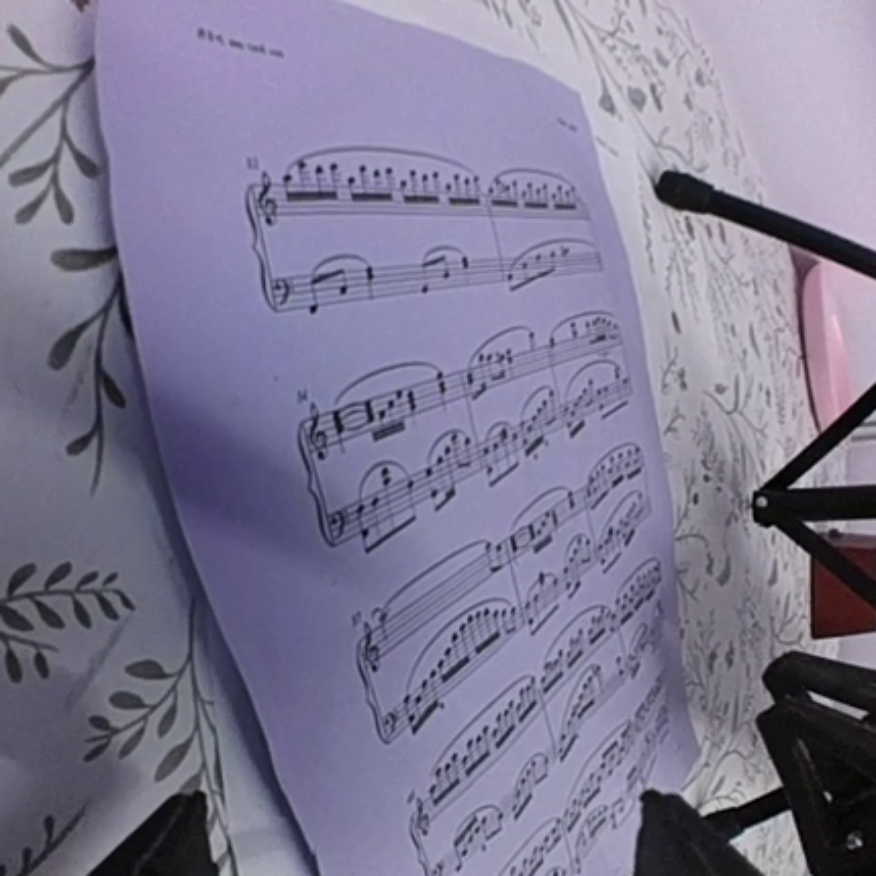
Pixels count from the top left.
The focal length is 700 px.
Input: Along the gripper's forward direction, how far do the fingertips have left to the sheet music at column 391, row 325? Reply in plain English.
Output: Along the gripper's pointing direction, the sheet music at column 391, row 325 lies ahead of the fingertips by 9.1 cm.
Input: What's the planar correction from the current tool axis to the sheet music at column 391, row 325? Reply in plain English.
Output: Aligning the claw with the sheet music at column 391, row 325 in the tool frame takes 0.8 cm left and 5.3 cm up.
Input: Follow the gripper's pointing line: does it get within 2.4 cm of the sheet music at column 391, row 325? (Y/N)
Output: N
